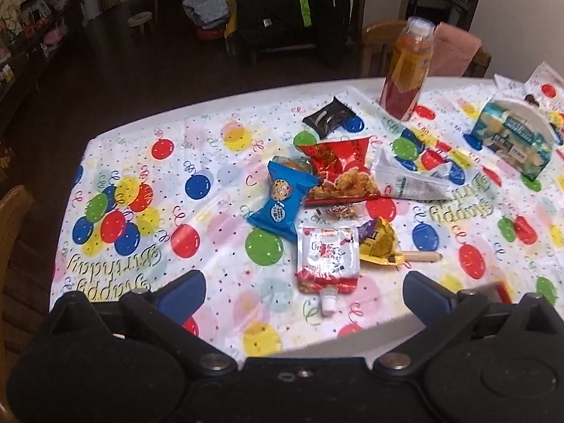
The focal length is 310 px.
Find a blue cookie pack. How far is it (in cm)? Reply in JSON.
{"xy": [291, 184], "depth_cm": 36.5}
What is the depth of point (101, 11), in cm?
297.7
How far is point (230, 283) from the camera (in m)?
0.339
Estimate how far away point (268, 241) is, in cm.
37.5
